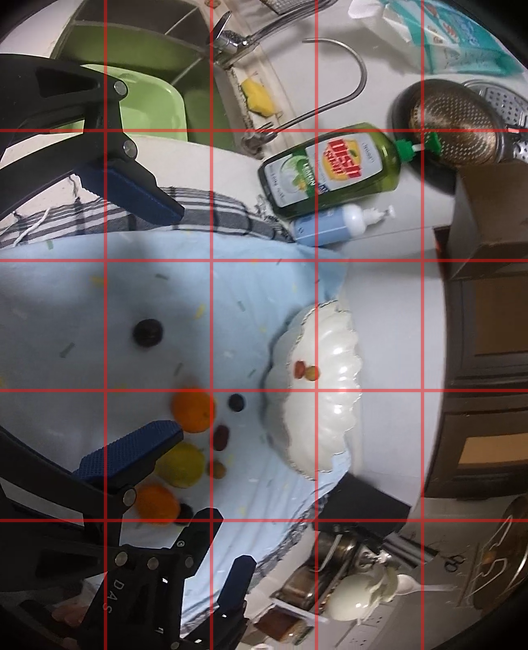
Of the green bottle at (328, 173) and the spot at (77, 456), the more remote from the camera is the green bottle at (328, 173).
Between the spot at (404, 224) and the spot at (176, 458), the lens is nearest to the spot at (176, 458).
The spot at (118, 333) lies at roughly 195 mm from the camera.
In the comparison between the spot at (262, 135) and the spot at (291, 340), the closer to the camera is the spot at (291, 340).
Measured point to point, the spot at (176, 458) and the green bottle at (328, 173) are 392 mm apart.
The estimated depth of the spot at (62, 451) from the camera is 140 mm.
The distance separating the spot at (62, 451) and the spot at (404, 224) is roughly 538 mm.
